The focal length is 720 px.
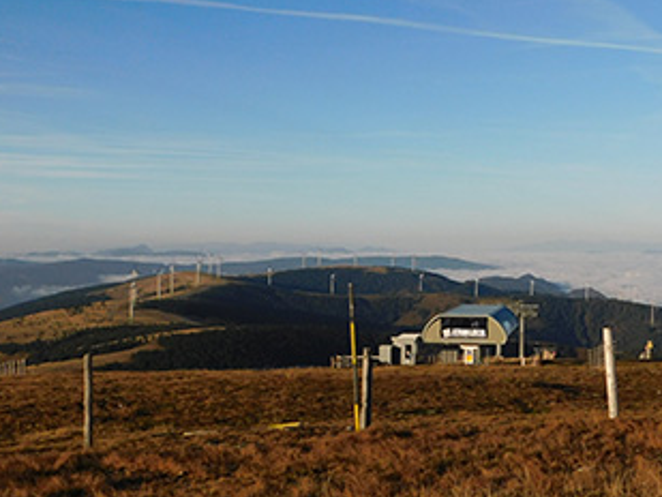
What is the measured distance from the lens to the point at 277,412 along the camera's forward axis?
108ft

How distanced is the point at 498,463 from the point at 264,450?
6127 mm

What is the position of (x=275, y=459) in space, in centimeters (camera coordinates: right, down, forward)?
(-123, 488, 1677)

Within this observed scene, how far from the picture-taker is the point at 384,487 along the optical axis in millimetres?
12705

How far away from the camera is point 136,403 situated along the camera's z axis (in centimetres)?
3687

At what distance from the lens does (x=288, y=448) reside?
18.2 m

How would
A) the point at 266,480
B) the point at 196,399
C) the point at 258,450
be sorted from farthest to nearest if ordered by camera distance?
1. the point at 196,399
2. the point at 258,450
3. the point at 266,480

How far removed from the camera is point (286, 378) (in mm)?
46477

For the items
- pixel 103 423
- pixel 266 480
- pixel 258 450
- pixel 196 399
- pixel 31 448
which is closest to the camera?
pixel 266 480

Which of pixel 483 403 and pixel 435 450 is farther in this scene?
pixel 483 403

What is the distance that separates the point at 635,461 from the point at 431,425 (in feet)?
32.5

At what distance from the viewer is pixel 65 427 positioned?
30676 mm

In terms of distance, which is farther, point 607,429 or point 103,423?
point 103,423

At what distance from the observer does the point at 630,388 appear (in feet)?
126

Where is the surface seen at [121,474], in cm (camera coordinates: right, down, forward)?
(-462, 509, 1675)

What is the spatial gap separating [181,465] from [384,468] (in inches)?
191

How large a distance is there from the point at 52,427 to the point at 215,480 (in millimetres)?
19212

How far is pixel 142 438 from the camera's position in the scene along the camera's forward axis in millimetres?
24425

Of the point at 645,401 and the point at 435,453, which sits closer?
the point at 435,453

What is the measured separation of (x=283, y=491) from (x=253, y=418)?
18.5m

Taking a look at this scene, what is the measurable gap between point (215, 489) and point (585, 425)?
36.8ft

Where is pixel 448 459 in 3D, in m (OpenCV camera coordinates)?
(2.62, 4.67, 15.57)

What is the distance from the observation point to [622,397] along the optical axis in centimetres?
3466
